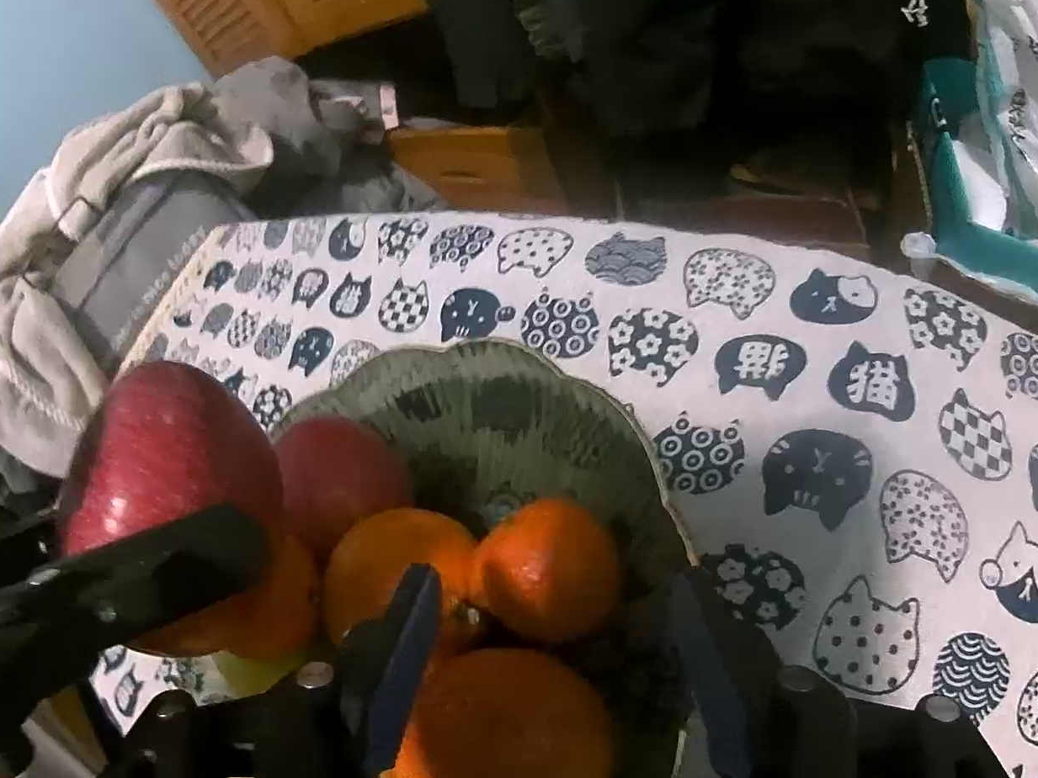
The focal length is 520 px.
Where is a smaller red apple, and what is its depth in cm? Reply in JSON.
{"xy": [344, 476], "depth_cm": 18.6}
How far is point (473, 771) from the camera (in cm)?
11.6
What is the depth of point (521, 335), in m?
0.25
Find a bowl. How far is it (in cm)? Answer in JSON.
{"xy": [483, 383], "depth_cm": 25.2}
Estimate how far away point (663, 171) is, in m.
0.64
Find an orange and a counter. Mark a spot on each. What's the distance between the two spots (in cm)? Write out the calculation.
Orange: pixel (546, 568), depth ≈ 15.2 cm
Counter: pixel (870, 409), depth ≈ 16.4 cm
Difference in the image plane ≈ 12.7 cm
Depth difference = 16.4 - 15.2 = 1.2 cm
Distance = √(difference in the image plane² + depth difference²) = √(12.7² + 1.2²) = 12.8 cm
